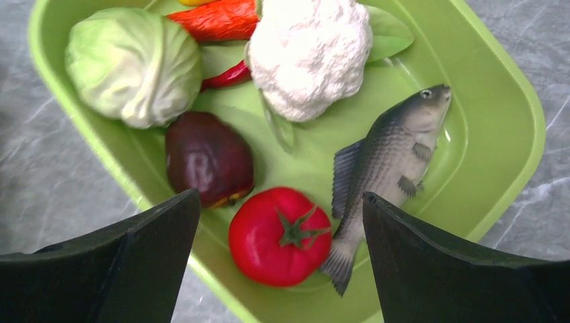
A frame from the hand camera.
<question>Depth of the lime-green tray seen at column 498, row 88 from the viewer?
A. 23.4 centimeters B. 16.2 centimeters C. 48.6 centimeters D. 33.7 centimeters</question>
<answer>A. 23.4 centimeters</answer>
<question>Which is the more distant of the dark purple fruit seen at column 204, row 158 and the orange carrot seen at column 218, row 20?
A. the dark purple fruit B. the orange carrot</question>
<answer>B. the orange carrot</answer>
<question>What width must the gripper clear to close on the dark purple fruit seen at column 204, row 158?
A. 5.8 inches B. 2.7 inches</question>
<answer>B. 2.7 inches</answer>
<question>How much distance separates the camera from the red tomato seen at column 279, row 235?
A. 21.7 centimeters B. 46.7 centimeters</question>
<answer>A. 21.7 centimeters</answer>
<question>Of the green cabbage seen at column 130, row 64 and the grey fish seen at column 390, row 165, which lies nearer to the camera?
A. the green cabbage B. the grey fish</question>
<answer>A. the green cabbage</answer>
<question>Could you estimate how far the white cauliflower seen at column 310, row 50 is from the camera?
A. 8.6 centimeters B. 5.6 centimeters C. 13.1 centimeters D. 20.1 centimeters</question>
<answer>D. 20.1 centimeters</answer>
